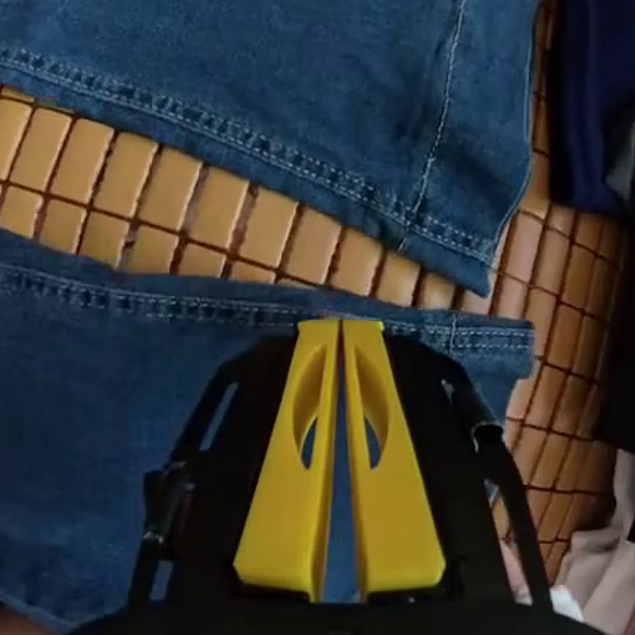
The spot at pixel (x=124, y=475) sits 8 in from the camera.
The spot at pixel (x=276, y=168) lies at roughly 8 in from the camera.
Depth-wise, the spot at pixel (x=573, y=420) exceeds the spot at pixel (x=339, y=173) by 2 in.
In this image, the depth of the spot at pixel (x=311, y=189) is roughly 8 in.
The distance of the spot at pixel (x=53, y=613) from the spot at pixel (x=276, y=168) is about 12 in.
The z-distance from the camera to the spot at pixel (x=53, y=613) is 8 in.
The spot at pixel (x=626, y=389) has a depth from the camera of 9 in.
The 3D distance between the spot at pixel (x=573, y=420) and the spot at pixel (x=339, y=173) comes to 10 in.
